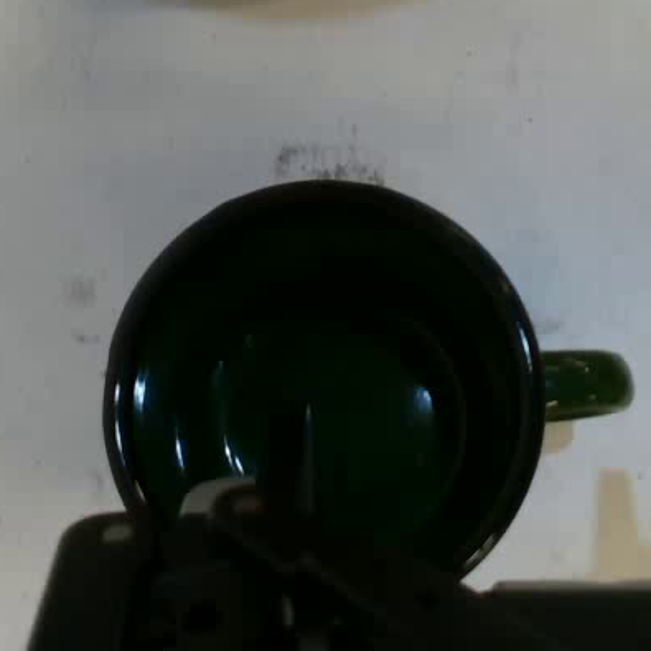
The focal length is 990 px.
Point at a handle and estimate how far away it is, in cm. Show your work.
Position in the image: (585, 383)
Endpoints: (587, 350), (590, 418)
Span in pixels = sqrt((590 - 587)**2 + (418 - 350)**2) = 68 px
Physical span ~ 1.6 cm
Distance from the camera = focal length * physical span / span in pixels = 990 * 1.6 / 68 = 23.3 cm
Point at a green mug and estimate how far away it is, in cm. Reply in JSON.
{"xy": [323, 373], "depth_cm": 24.0}
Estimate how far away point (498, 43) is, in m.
0.294
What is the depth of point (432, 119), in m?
0.291
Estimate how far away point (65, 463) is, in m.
0.277
